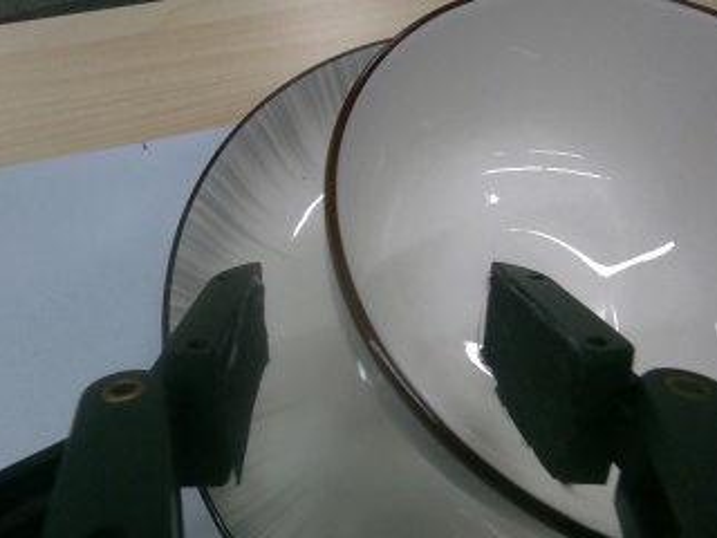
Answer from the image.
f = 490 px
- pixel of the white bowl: column 572, row 169
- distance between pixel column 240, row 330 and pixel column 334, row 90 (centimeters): 10
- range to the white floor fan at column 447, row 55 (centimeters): not in frame
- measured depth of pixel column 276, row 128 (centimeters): 14
